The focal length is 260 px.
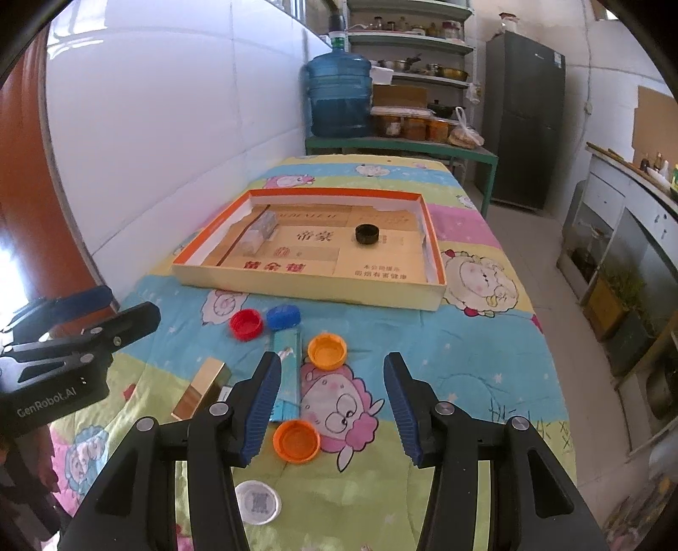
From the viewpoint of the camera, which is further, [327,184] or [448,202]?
[327,184]

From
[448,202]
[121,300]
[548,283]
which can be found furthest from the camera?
[548,283]

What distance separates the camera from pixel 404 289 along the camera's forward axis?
0.229 m

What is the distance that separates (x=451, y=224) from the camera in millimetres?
375

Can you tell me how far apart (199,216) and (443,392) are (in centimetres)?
47.0

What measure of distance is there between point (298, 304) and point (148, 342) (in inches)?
6.63

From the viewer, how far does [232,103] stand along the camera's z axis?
441 millimetres

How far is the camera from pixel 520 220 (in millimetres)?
1557

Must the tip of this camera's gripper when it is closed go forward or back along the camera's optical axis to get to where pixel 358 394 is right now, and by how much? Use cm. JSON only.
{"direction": "forward", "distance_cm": 5.4}

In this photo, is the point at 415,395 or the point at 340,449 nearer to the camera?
the point at 415,395

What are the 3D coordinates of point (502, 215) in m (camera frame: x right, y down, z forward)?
(1.252, -0.556, 1.597)

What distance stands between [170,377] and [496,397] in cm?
27.9

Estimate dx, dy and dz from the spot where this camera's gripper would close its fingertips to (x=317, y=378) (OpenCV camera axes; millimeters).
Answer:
(-14, 32, 65)

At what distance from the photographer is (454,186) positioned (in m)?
0.516

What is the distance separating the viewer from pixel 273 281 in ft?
0.821

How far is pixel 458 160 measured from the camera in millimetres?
1772

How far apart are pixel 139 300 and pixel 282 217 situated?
0.250 meters

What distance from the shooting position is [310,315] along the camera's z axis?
24.3 cm

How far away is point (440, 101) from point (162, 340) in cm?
245.3

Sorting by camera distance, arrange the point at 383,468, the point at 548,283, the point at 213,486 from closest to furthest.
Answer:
the point at 213,486 → the point at 383,468 → the point at 548,283

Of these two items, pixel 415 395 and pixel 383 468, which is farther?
pixel 383 468

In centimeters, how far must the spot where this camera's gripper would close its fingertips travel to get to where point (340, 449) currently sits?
7.4

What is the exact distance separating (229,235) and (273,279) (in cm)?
17.1

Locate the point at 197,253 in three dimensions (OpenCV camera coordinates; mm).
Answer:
(-181, -49, 311)

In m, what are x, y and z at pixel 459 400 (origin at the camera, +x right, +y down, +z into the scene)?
(0.097, 0.085, 0.172)

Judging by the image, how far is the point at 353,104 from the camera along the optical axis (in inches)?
34.55

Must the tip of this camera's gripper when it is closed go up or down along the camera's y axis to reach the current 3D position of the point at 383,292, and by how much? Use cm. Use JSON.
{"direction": "up", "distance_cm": 3.5}
